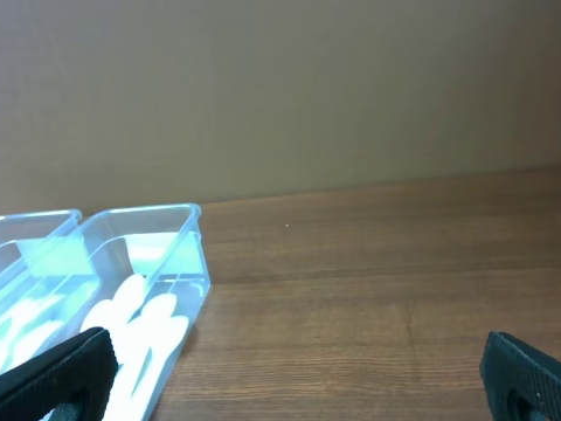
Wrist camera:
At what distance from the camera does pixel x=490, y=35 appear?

approx. 0.509 metres

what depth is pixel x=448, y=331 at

approx. 0.330 metres

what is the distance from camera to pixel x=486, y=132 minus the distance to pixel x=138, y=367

approx. 0.227 metres

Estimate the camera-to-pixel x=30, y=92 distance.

approx. 0.599 metres

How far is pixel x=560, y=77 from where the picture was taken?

approx. 0.527 metres

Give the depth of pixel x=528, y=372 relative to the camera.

approx. 0.074 metres

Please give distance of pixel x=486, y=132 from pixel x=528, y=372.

approx. 0.588 metres

